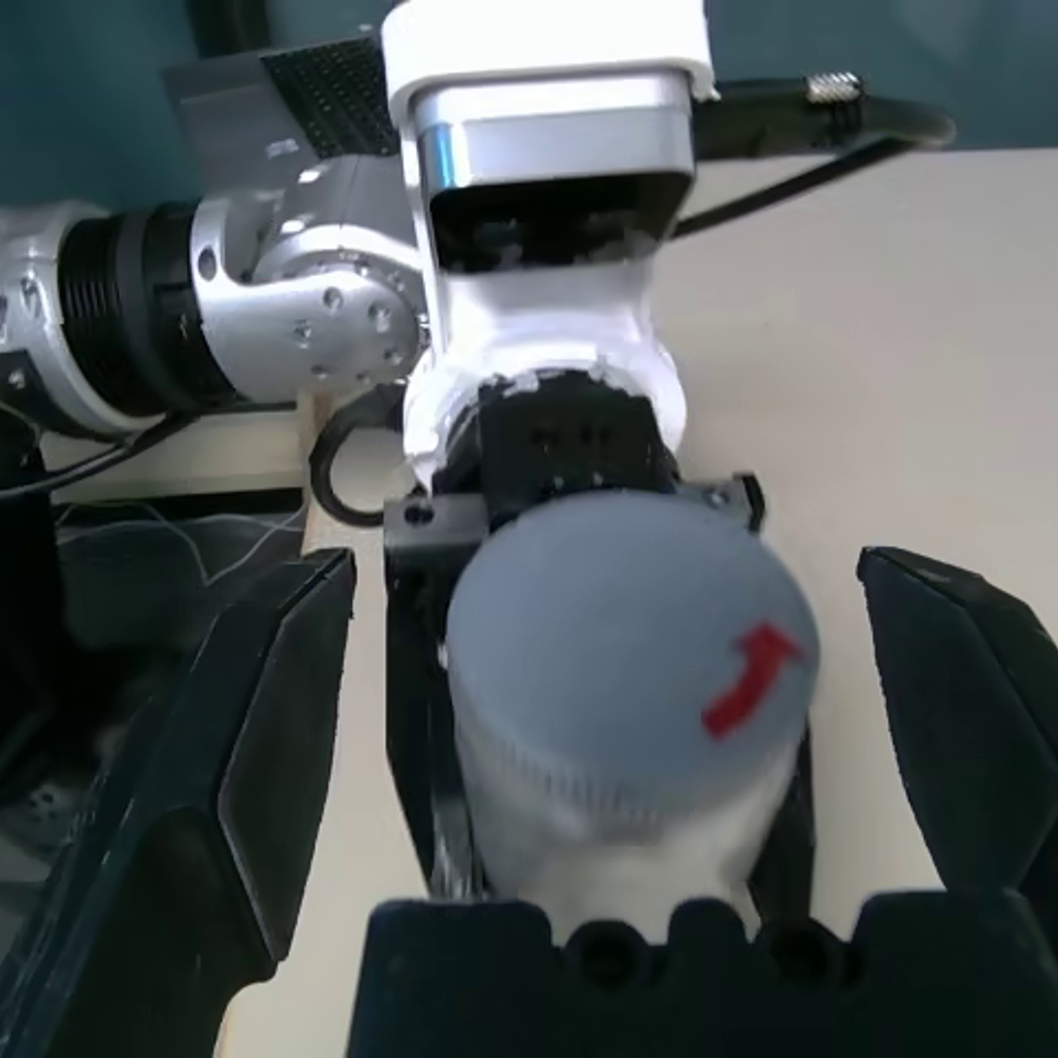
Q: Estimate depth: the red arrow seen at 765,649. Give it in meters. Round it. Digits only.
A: 0.11
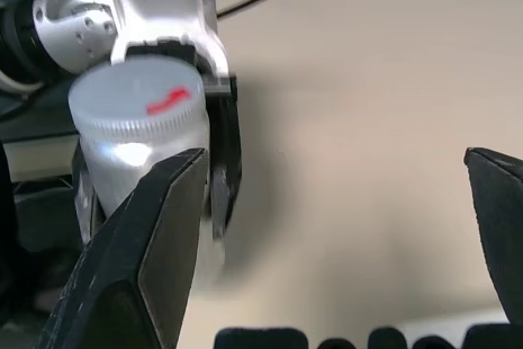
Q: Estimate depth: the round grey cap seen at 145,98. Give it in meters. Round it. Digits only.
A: 0.18
